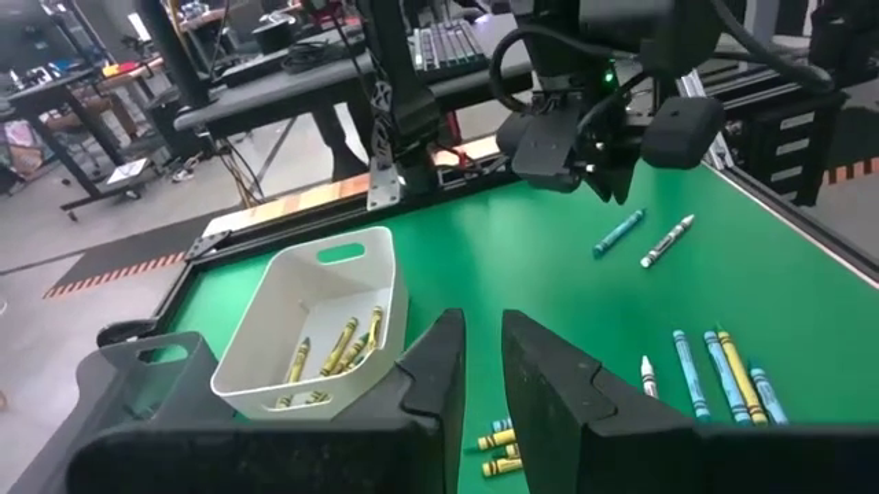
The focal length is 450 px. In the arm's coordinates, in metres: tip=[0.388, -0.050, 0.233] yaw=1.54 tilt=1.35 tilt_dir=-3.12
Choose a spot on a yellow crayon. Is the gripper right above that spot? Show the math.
Yellow crayon: pixel (751, 402)
Spot straight below the gripper: below the image
Offset right in the image ≈ 0.149 m
Offset up in the image ≈ 0.113 m
Image right, in the arm's axes = (cos(yaw), sin(yaw)) = (cos(1.54), sin(1.54)) = (0.031, 1.000)
Image up, in the arm's axes = (-sin(yaw), cos(yaw)) = (-1.000, 0.031)
Move = offset right × image right + offset up × image up = 0.149 × (0.031, 1.000) + 0.113 × (-1.000, 0.031) = (-0.108, 0.153) m
Target = tip + move = (0.388, -0.050) + (-0.108, 0.153) = (0.280, 0.103) m
Distance to move = √((-0.108)² + 0.153²) = 0.187 m
Lined up (within 0.02 m)? 0.187 ≥ 0.02, so no
